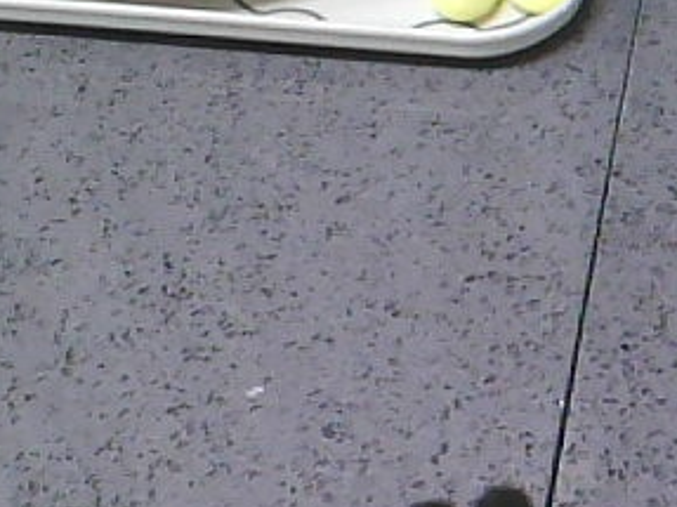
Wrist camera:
Input: Which is nearer in depth, point <76, 128> or point <671, 461>? Use a full sentence.
Output: Between point <671, 461> and point <76, 128>, the nearer to the camera turns out to be point <671, 461>.
Input: Please give distance of point <671, 461> from point <161, 503>. Measure in m. No need to be exact. Use a full sentence.
Output: The vector from point <671, 461> to point <161, 503> has a length of 0.12 m.
Input: Using depth, how far is point <90, 182> from point <76, 128>, in m? No need to be exact. Use a full sentence.
Output: Point <90, 182> and point <76, 128> are 0.03 m apart.
Input: What is the depth value of point <90, 182>, in m? No need to be exact. Use a full sentence.
Output: From where the picture was taken, point <90, 182> is about 0.37 m away.
